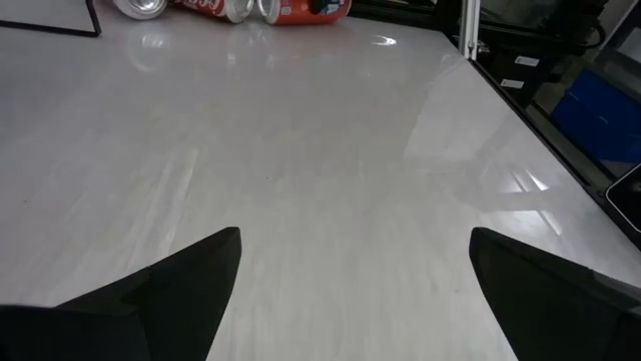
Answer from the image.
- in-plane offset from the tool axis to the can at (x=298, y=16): 4.5 centimetres left, then 11.9 centimetres up
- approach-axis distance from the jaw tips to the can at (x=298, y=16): 39.4 centimetres
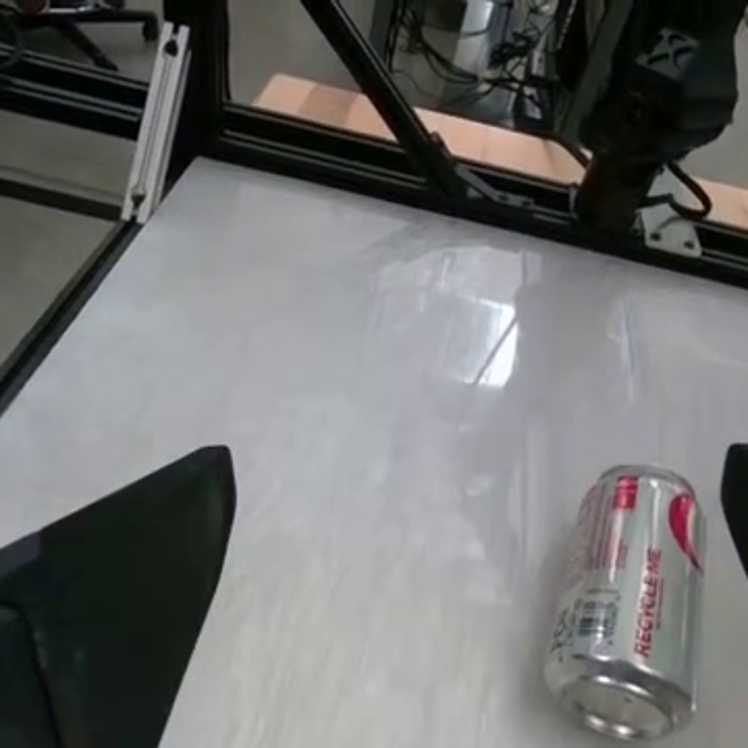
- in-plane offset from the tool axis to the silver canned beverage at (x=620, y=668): 7.3 centimetres right, then 15.6 centimetres down
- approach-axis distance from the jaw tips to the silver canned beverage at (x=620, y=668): 12.0 centimetres
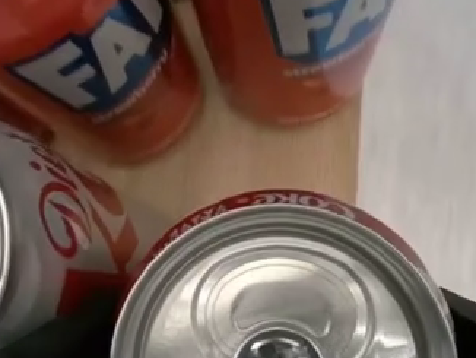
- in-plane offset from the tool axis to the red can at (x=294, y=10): 0.7 centimetres right, then 6.5 centimetres up
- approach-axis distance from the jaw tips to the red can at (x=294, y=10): 3.0 centimetres
